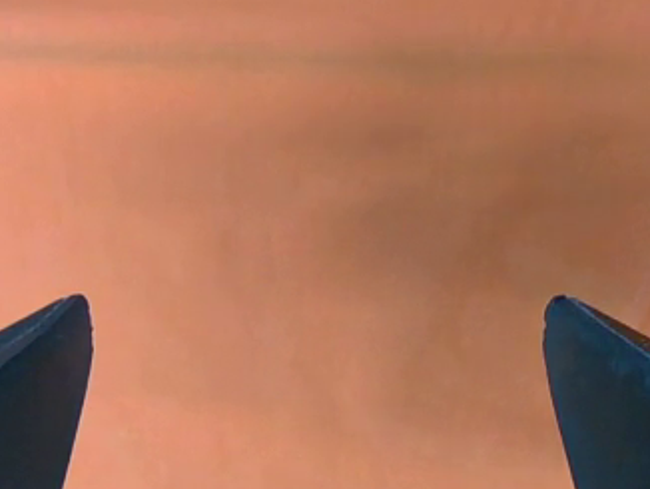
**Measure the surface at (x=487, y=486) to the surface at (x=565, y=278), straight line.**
0.065 m.

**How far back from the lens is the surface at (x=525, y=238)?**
0.189 m.

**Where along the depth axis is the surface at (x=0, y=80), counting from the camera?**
0.210 m.

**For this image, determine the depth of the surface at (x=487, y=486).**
0.217 m.

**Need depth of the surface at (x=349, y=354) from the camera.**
0.213 m.

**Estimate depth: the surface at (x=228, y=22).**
0.189 m.

